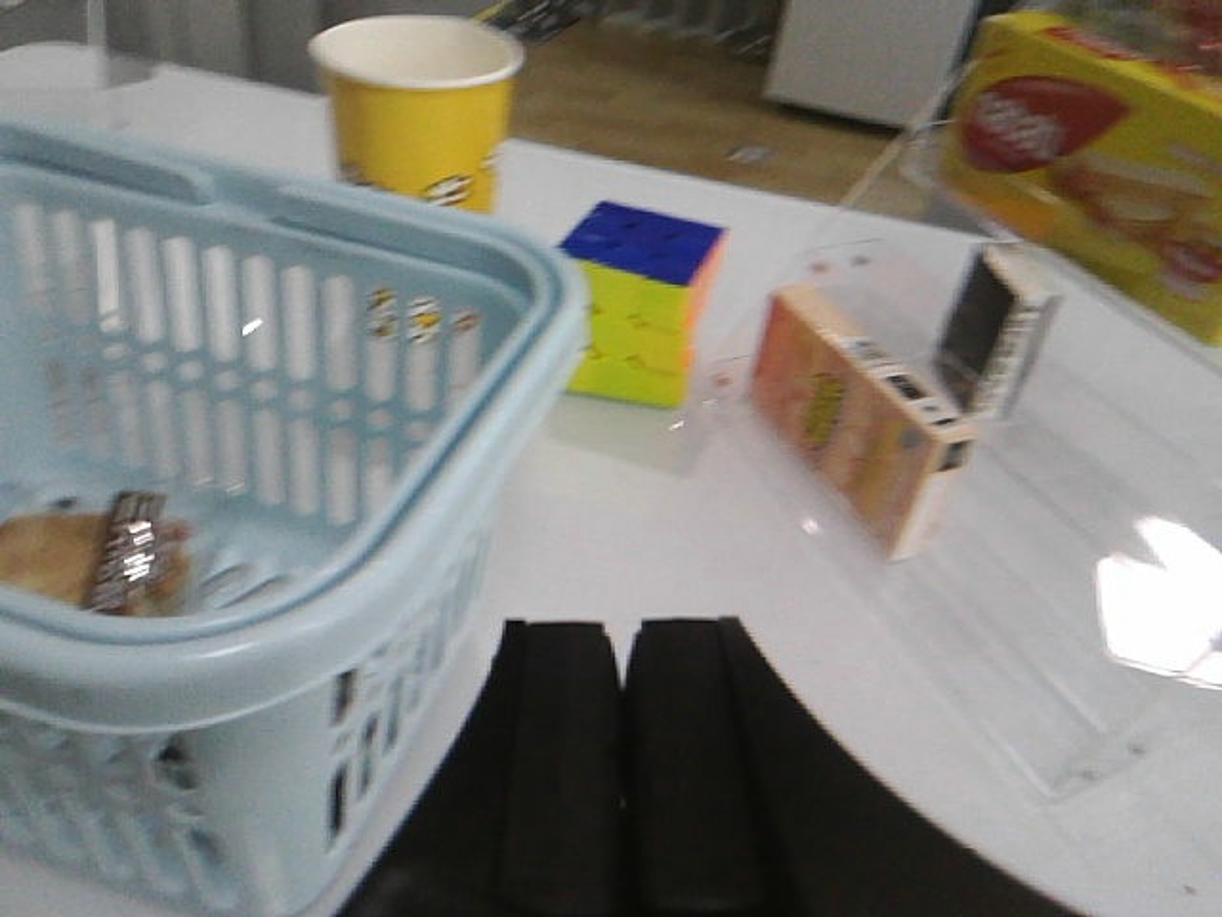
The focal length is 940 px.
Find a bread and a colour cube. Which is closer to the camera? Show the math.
Bread: at (67, 554), depth ≈ 39.7 cm
Colour cube: at (640, 295), depth ≈ 54.7 cm
Depths: 39.7 < 54.7
Closer: bread
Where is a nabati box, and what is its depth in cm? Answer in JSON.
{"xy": [1108, 155], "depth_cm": 44.1}
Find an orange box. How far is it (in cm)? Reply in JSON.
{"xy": [850, 430], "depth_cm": 50.9}
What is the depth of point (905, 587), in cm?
49.1
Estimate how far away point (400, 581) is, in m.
0.223
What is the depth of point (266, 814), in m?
0.276
